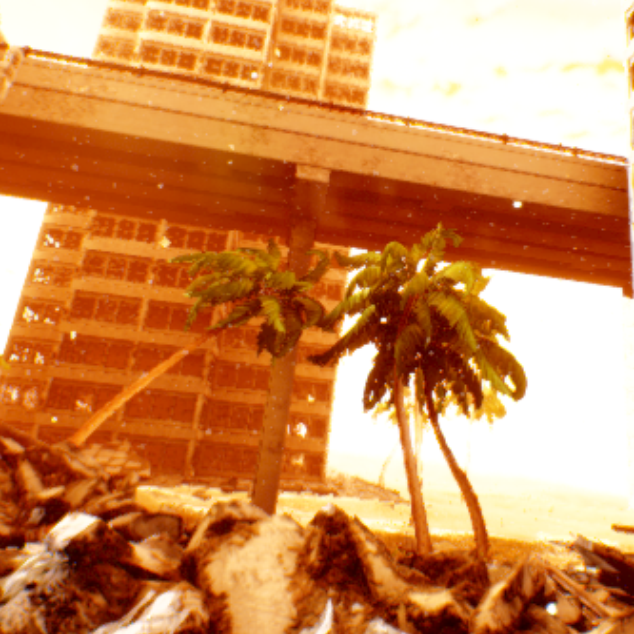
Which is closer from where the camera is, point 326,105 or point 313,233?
point 326,105

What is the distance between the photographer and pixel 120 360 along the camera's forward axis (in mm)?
58572

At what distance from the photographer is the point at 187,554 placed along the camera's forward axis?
10355 mm

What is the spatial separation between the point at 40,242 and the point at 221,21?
23.0 metres

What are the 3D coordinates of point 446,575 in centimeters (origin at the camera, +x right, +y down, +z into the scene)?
(216, 412, 1037)

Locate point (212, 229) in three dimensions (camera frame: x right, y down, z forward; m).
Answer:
(-7.67, -6.85, 46.21)

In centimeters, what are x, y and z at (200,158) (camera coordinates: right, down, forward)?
(-568, -802, 3023)

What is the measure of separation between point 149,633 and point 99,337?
38.7 m

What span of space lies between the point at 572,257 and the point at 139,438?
3067 centimetres

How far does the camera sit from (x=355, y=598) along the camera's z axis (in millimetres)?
9171

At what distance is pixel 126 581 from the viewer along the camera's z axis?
939cm

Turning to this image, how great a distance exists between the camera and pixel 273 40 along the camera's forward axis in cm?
5460

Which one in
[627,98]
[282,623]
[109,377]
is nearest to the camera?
[282,623]

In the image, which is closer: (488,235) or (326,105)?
(326,105)

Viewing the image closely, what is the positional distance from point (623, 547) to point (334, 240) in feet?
81.0

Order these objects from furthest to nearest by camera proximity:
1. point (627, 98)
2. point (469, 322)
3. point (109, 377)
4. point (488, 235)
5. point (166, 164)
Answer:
point (109, 377) > point (488, 235) > point (166, 164) > point (627, 98) > point (469, 322)

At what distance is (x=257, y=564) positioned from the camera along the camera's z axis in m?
9.77

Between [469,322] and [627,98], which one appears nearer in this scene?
[469,322]

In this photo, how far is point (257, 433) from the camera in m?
48.8

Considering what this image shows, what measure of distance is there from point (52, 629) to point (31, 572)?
924 mm

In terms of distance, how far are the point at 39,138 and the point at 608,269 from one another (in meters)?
35.7

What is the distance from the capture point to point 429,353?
2387 cm

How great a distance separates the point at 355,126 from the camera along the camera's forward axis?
2943 centimetres
